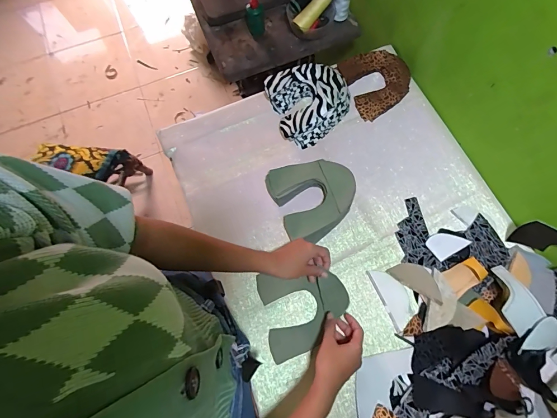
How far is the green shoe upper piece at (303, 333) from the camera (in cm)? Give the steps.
Edge pixels: (260, 299), (349, 299)
Physical size ≈ 16.4 cm
Size in pixels = 349 − 260 = 89 px
Focal length ≈ 320 px
Depth = focal length × physical size ÷ size in pixels = 320 × 16.4 ÷ 89 = 59.0 cm
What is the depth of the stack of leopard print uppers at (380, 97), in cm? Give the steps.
Edge pixels: (359, 54), (386, 112)
Physical size ≈ 15.4 cm
Size in pixels = √((386 − 359)² + (112 − 54)²) = 64 px
Depth = focal length × physical size ÷ size in pixels = 320 × 15.4 ÷ 64 = 77.0 cm
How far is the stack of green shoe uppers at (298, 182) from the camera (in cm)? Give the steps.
Edge pixels: (266, 188), (356, 188)
Physical size ≈ 18.6 cm
Size in pixels = 356 − 266 = 90 px
Depth = focal length × physical size ÷ size in pixels = 320 × 18.6 ÷ 90 = 66.1 cm
